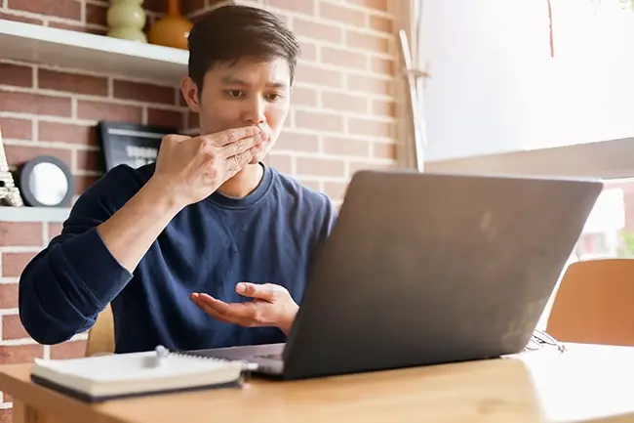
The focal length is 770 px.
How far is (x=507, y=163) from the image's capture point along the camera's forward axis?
2334mm

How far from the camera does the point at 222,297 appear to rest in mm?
1392

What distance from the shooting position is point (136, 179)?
143 centimetres

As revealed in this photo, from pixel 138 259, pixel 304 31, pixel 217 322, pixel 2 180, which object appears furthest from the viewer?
pixel 304 31

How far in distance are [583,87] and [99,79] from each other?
143cm

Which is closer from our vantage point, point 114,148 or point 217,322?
point 217,322

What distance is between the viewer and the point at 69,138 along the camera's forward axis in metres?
2.24

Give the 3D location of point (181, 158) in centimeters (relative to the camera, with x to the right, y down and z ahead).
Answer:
(-20, -8, 114)

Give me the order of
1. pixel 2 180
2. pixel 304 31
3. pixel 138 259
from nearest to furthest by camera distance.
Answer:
pixel 138 259
pixel 2 180
pixel 304 31

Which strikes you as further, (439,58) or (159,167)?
(439,58)

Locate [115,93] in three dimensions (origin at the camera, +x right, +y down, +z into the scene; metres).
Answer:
(-0.62, -0.36, 2.34)

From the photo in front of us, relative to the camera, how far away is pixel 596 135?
2156mm

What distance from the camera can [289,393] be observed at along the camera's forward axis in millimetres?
750

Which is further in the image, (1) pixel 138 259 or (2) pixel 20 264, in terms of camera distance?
(2) pixel 20 264

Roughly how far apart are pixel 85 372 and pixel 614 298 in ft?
3.66

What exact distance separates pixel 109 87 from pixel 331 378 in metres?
1.73

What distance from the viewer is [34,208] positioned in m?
2.03

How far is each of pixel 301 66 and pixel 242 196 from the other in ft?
3.35

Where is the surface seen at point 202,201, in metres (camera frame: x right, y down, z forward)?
(-0.21, -0.02, 1.44)

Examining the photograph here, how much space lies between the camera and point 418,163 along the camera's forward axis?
2303 mm

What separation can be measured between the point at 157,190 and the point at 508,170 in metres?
1.46

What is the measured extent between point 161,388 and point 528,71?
1904mm

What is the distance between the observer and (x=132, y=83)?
2379 mm
